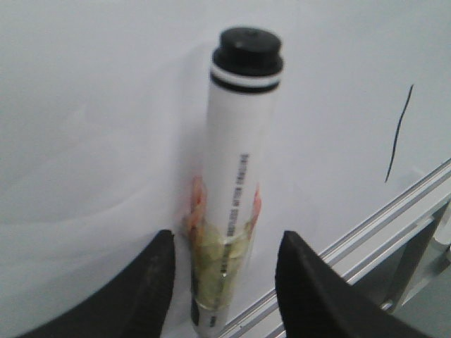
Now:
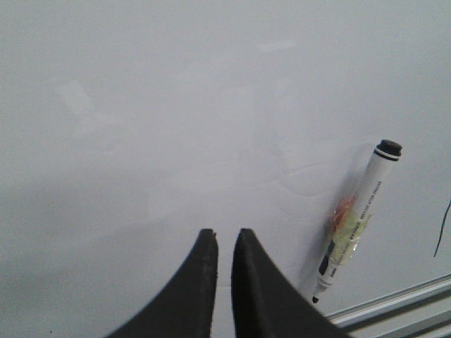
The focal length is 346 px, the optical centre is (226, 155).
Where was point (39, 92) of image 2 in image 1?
out of view
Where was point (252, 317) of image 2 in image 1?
on the gripper
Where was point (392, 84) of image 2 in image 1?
out of view
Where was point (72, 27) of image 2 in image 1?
out of view
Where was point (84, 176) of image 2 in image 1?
out of view
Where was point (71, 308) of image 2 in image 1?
out of view
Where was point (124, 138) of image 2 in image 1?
out of view
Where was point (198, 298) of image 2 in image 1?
on the gripper
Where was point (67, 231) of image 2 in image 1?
out of view
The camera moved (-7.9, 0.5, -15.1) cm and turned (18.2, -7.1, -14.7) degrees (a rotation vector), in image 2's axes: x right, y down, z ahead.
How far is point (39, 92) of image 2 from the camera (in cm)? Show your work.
Same point in image 1: out of view, so can't triangulate
Depth ≈ 16.3 cm
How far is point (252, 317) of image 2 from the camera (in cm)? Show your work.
Same point in image 1: it moves with the camera, so can't triangulate
Depth ≈ 6.8 cm
